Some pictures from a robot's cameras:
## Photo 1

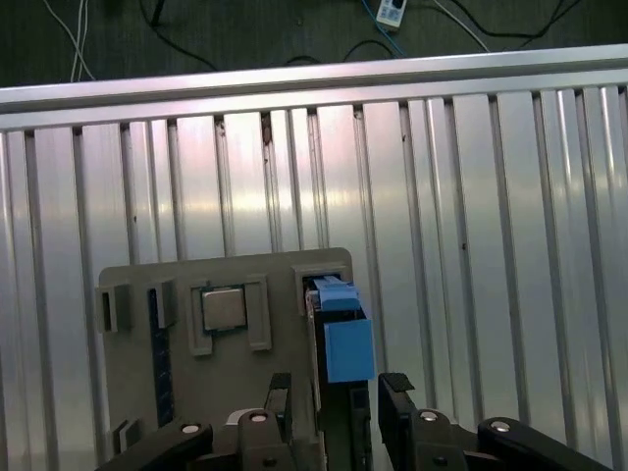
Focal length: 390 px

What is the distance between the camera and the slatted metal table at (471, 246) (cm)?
33.7

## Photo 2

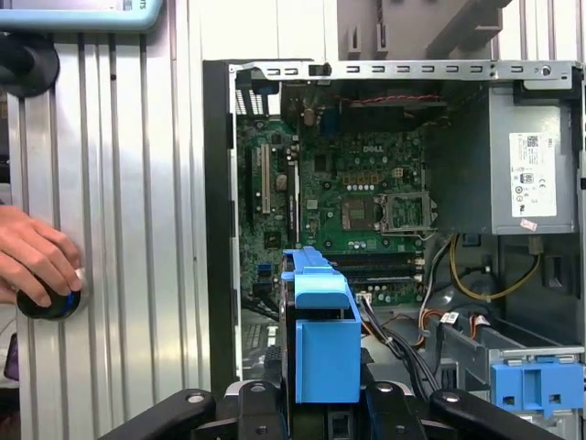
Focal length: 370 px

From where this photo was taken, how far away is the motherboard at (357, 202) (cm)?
46.9

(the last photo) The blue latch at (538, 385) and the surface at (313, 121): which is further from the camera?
surface at (313, 121)

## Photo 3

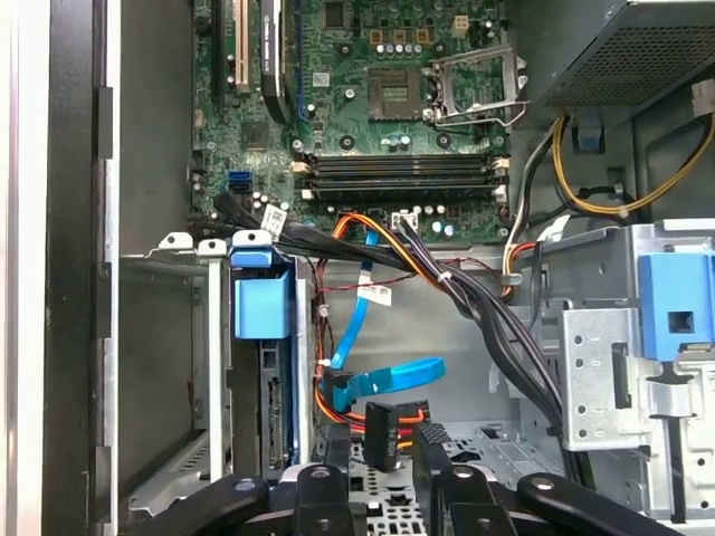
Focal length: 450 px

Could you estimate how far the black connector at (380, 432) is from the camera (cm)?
17.0

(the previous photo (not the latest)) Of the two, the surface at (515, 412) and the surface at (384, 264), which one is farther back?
surface at (384, 264)

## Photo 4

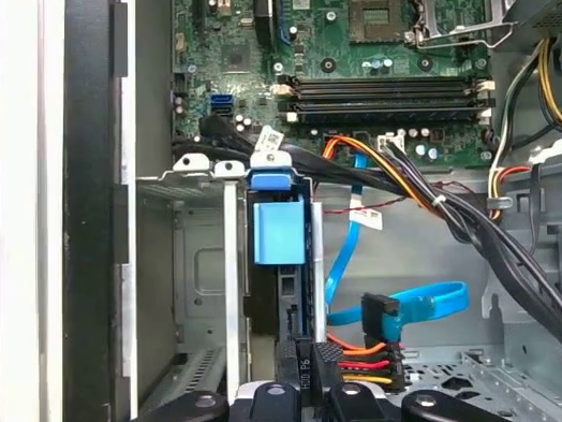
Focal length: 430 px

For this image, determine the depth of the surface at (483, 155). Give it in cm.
32.2

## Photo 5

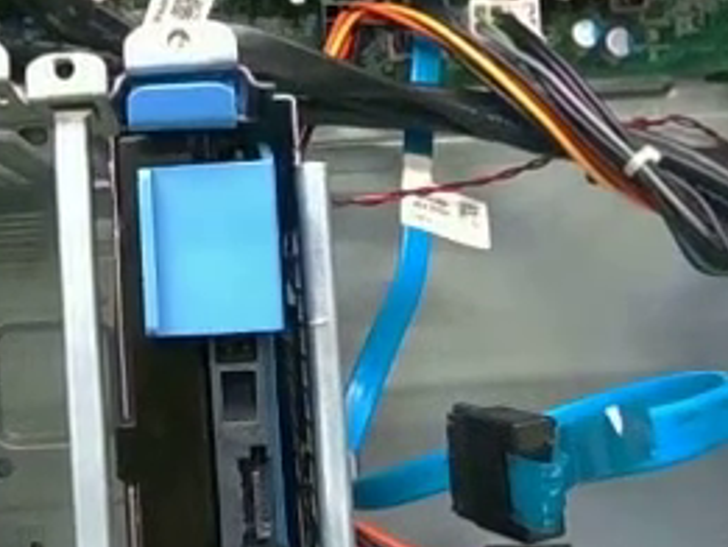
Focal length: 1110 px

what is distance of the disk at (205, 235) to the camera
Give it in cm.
16.7

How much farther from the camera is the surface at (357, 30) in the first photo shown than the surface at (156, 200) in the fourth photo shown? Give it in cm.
92.1

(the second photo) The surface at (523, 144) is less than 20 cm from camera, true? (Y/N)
N

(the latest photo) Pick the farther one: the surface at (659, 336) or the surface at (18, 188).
surface at (659, 336)

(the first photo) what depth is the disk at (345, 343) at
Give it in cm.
16.9

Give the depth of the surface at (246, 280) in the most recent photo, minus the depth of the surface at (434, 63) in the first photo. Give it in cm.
-17.0

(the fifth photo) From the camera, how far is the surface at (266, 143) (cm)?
17.7

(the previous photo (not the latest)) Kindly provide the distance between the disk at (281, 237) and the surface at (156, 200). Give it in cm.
13.1

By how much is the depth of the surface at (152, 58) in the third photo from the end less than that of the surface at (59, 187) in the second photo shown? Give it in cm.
21.7

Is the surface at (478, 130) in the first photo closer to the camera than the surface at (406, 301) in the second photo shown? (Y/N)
Y

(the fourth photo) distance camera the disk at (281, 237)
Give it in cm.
18.1

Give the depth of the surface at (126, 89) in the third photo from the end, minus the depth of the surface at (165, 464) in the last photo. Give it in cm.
4.3

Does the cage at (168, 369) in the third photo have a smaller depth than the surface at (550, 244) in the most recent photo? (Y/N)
Y

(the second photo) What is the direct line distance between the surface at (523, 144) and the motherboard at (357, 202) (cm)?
19.3

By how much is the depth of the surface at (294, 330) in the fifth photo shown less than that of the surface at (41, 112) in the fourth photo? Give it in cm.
16.7

